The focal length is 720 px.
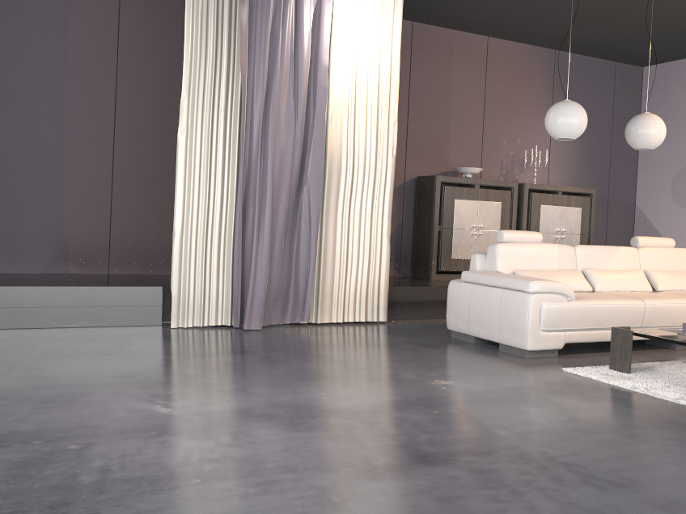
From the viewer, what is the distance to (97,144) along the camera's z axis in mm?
6114

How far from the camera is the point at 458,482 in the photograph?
2.47 meters

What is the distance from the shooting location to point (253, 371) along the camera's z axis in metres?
4.04

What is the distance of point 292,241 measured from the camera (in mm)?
5742

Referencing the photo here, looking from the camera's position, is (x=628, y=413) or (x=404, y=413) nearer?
(x=404, y=413)

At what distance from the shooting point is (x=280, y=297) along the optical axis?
5.67m

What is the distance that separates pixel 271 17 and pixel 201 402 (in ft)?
10.7

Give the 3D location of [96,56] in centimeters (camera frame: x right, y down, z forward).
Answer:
(-211, -172, 606)

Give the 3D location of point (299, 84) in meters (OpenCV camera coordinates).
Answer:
(-0.34, -1.34, 5.53)

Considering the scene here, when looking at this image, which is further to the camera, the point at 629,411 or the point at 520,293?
the point at 520,293

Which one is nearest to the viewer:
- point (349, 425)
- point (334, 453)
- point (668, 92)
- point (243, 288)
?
point (334, 453)

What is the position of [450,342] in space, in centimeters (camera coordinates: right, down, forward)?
(81, 64, 539)

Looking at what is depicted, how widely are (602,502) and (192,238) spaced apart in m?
3.73

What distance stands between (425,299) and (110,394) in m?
3.73

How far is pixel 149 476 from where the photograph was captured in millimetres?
2367

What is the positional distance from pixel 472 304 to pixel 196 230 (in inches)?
84.1

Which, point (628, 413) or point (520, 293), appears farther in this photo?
point (520, 293)

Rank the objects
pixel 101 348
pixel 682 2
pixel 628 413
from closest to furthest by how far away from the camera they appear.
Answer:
pixel 628 413 < pixel 101 348 < pixel 682 2

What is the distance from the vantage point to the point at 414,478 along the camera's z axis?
97.7 inches

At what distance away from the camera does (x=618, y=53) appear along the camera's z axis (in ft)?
27.8

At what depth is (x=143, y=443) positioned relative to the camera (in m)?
2.70

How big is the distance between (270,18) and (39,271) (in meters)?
2.85

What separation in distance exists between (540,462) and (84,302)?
3.63 m
